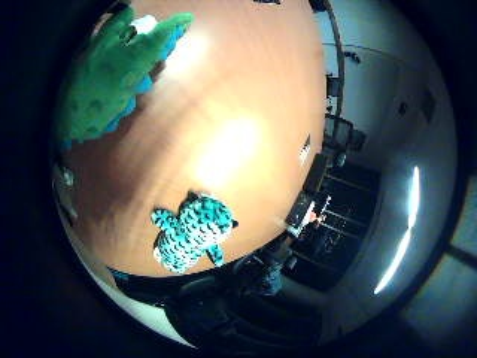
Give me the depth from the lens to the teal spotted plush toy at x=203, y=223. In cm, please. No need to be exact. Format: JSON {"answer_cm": 12}
